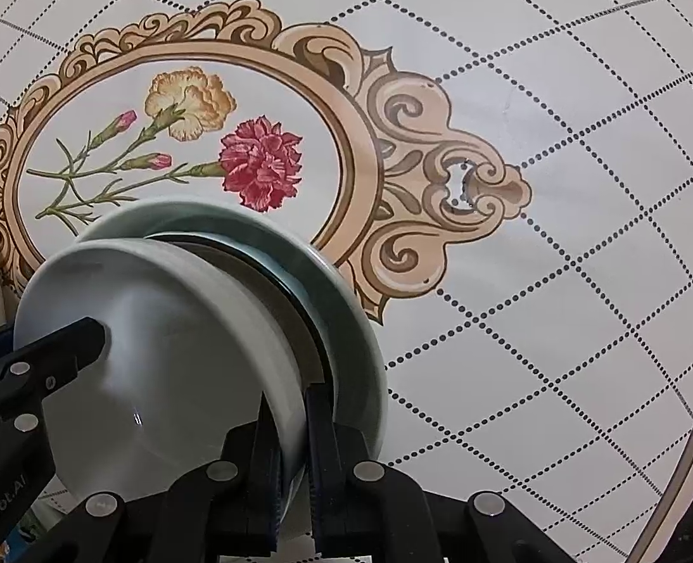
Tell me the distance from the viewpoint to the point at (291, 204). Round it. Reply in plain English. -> It's 0.19 m away.
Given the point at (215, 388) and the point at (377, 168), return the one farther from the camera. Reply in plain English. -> Probably the point at (377, 168).
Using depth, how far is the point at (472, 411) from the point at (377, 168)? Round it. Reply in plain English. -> Straight line: 0.14 m.
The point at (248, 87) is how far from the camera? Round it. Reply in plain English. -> That's 0.18 m.
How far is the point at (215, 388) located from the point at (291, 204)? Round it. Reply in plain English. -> About 0.10 m, straight-line.
